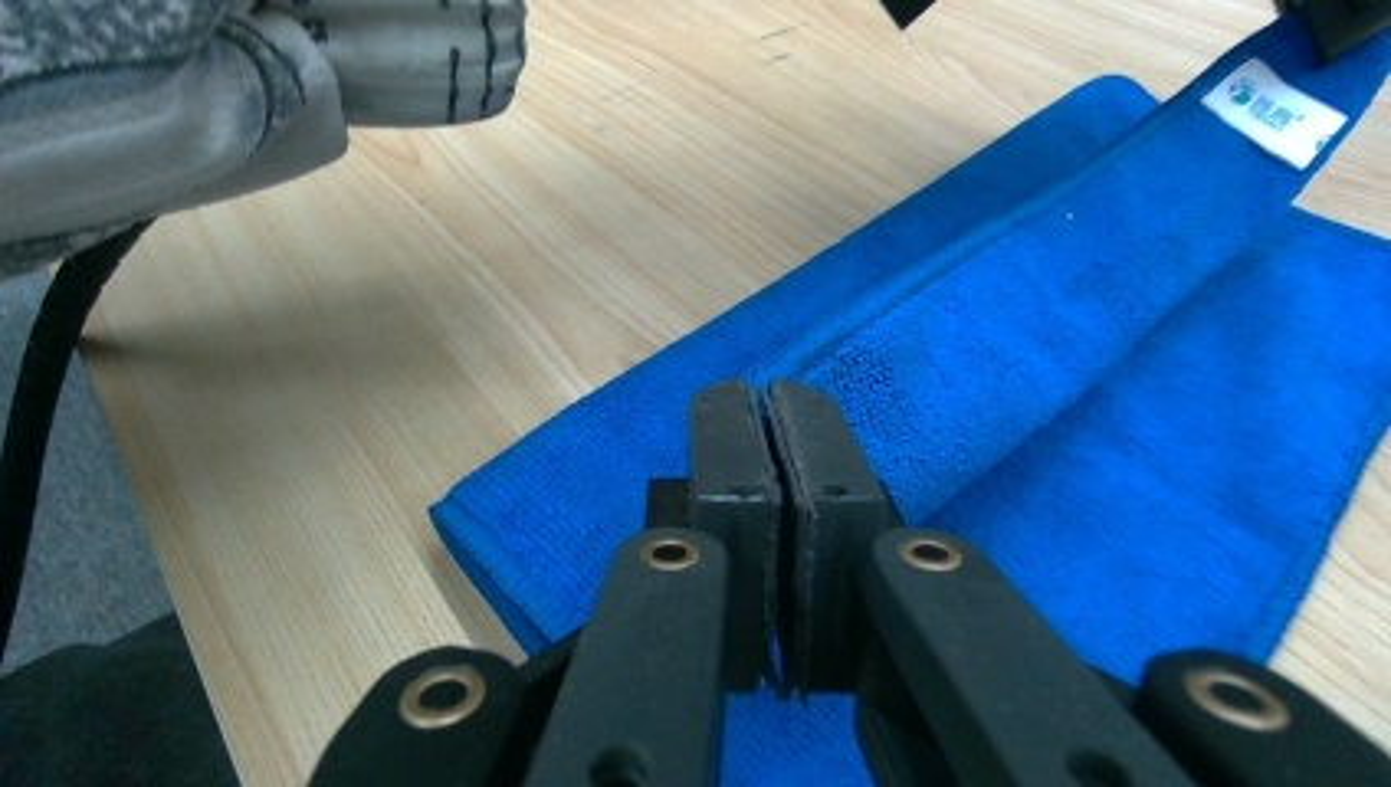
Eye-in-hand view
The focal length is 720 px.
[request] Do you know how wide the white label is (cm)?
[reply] 2 centimetres.
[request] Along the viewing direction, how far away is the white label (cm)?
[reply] 21 centimetres.
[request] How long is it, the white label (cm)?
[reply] 3 centimetres.
